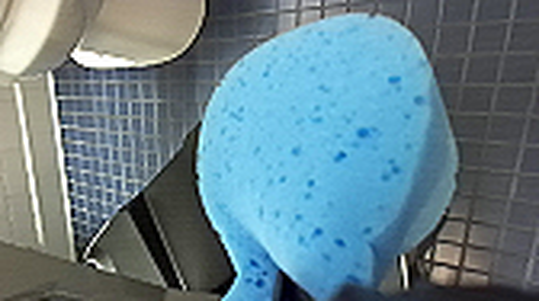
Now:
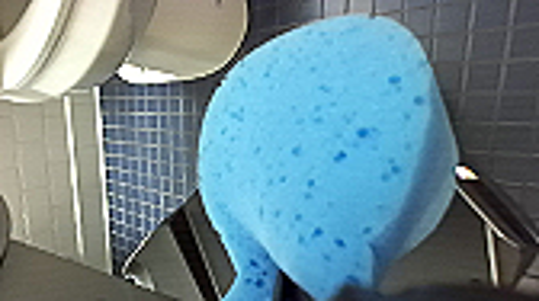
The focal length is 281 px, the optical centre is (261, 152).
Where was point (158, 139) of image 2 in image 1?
[119, 126]
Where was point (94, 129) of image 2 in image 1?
[49, 114]
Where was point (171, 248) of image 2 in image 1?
[133, 235]
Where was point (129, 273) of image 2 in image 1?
[90, 258]
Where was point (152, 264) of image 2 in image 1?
[113, 250]
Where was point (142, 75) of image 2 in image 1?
[98, 59]
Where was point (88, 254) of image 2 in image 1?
[49, 243]
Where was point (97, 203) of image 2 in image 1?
[56, 190]
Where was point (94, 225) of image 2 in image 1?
[54, 213]
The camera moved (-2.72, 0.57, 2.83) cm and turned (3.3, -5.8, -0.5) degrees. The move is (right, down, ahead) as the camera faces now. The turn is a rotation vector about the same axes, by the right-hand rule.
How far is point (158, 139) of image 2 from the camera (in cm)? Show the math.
In image 1: (119, 126)
Lens distortion: small
Corrected for the turn = (119, 126) rotated by (-3.3, 5.8, 0.5) degrees = (154, 142)
Shift in x = 154 - 158 = -4 px, too small to triangulate
Depth by eye ≈ 91.5 cm
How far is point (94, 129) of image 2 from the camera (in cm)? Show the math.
In image 1: (49, 114)
Lens distortion: small
Corrected for the turn = (49, 114) rotated by (-3.3, 5.8, 0.5) degrees = (92, 131)
Shift in x = 92 - 94 = -2 px, too small to triangulate
Depth by eye ≈ 106.9 cm
